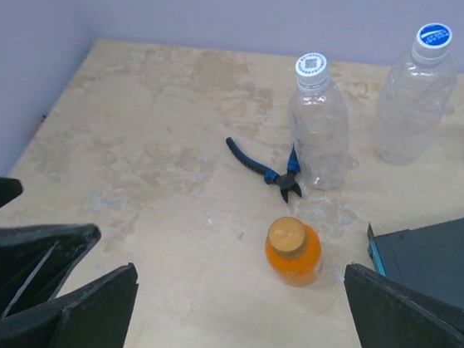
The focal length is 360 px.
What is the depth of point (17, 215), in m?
0.620
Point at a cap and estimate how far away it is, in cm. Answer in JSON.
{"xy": [434, 36], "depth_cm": 32.0}
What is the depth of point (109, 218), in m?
0.572
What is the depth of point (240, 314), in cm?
45.9
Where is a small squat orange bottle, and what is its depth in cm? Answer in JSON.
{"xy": [292, 247], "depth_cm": 35.9}
